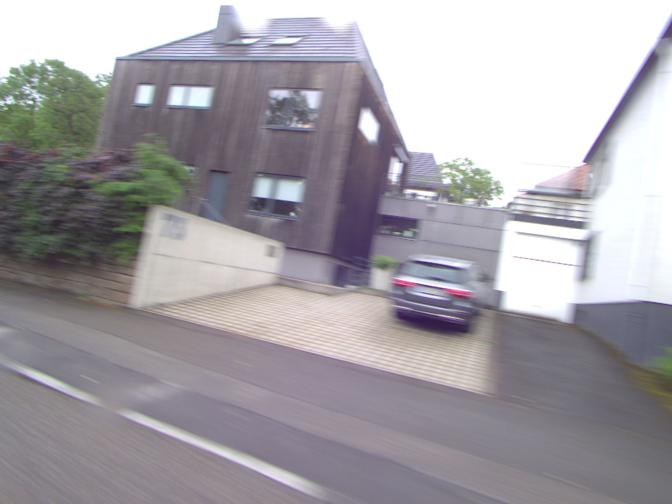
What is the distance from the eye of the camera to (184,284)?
842cm

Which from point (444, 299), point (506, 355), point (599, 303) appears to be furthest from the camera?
point (599, 303)

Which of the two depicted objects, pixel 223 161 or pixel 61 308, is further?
pixel 223 161

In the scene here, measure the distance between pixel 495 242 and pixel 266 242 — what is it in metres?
9.05

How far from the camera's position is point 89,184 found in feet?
26.1

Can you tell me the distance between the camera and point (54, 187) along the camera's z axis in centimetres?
817

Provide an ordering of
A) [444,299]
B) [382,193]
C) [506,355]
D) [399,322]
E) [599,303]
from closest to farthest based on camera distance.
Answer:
[506,355] → [444,299] → [399,322] → [599,303] → [382,193]

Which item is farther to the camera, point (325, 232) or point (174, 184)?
point (325, 232)

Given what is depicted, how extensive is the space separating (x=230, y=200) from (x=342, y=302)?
6.10 meters

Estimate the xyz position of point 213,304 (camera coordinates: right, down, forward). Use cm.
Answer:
(-247, 103, 858)

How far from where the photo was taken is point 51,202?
26.4 ft

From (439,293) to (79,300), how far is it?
6.82 meters

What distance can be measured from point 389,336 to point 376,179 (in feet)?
31.1

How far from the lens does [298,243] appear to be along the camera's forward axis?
13164 millimetres

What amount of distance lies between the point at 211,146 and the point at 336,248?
578 cm

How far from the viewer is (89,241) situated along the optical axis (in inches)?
309

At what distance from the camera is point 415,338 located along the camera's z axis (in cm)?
777

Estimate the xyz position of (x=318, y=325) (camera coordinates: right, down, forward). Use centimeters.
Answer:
(-32, 135, 786)

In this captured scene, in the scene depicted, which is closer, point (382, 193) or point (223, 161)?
point (223, 161)

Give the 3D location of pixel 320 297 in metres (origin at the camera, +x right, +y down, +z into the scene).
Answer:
(-0.39, 1.13, 10.71)

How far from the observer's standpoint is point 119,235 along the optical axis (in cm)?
798

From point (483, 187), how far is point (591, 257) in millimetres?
4660

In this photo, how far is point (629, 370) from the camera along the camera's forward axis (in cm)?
738
